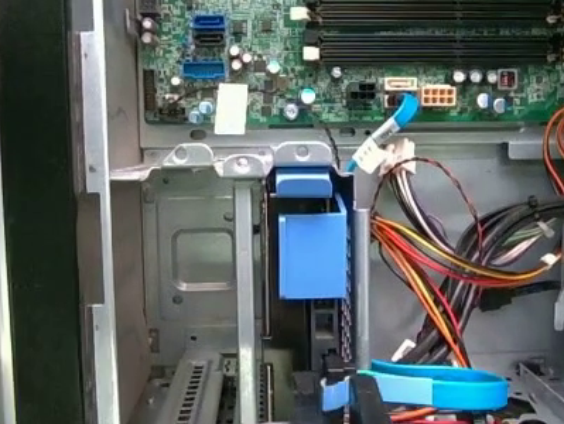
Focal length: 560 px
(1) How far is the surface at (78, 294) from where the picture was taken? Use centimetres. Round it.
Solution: Approximately 16 centimetres
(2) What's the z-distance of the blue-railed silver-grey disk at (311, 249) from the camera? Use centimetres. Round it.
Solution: Approximately 17 centimetres
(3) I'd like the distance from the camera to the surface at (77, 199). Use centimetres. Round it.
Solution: Approximately 15 centimetres
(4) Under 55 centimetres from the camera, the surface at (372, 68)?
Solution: Yes
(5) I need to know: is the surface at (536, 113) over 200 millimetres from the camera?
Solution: Yes
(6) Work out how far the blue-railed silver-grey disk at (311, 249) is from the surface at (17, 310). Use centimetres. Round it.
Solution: Approximately 8 centimetres
